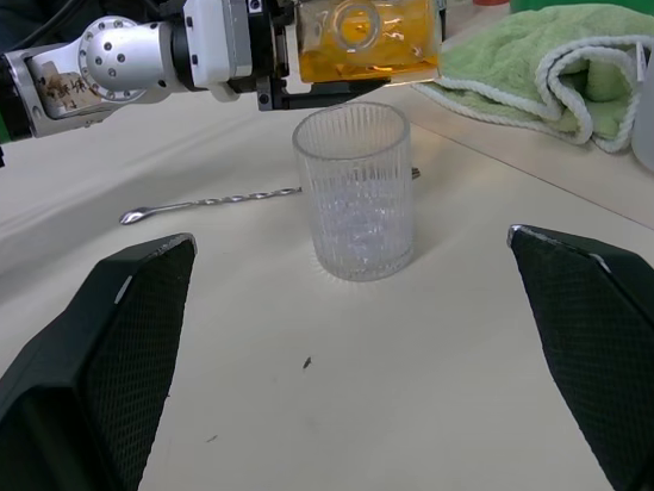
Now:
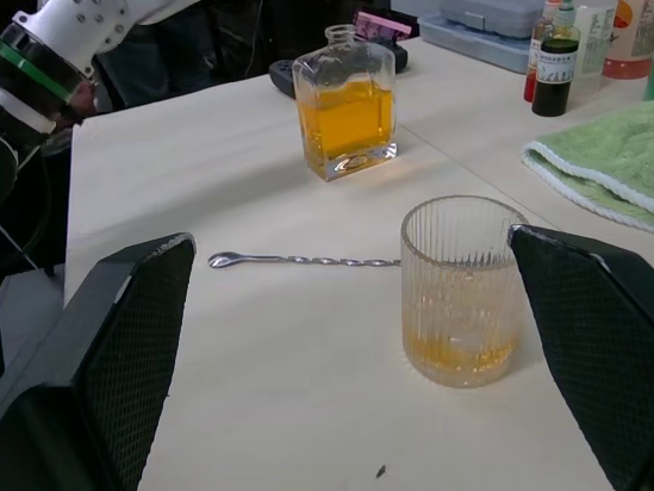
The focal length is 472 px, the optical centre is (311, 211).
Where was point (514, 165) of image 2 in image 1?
[403, 89]
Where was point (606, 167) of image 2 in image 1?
[480, 76]
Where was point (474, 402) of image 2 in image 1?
[385, 289]
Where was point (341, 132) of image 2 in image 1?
hidden
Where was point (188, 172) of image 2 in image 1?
[87, 142]
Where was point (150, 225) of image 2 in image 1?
[53, 197]
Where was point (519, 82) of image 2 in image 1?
hidden
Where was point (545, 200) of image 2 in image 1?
[432, 115]
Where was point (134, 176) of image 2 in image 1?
[28, 155]
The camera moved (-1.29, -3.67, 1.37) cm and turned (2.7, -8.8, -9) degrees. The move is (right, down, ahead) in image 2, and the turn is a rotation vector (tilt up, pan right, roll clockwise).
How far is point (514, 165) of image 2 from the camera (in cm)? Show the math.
Match in image 1: (403, 89)
Lens distortion: small
Without the rotation = (403, 89) rotated by (-2.7, 8.8, 9) degrees = (497, 130)
Parallax in y = 130 - 165 = -35 px
Pixels from centre = 130 - 211 = -81 px
Depth = (focal length · move down - pixels from centre · move ahead) / parallax = (472 · (-3.67) - (-81) · 1.37) / (-35) = (-1732.24 - (-110.97)) / (-35) = -1621.27 / (-35) = 46.3 cm
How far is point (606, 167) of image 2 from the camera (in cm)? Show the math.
Match in image 1: (480, 76)
Lens distortion: small
Without the rotation = (480, 76) rotated by (-2.7, 8.8, 9) degrees = (584, 126)
Parallax in y = 126 - 167 = -41 px
Pixels from centre = 126 - 211 = -85 px
Depth = (focal length · move down - pixels from centre · move ahead) / parallax = (472 · (-3.67) - (-85) · 1.37) / (-41) = (-1732.24 - (-116.45)) / (-41) = -1615.79 / (-41) = 39.4 cm
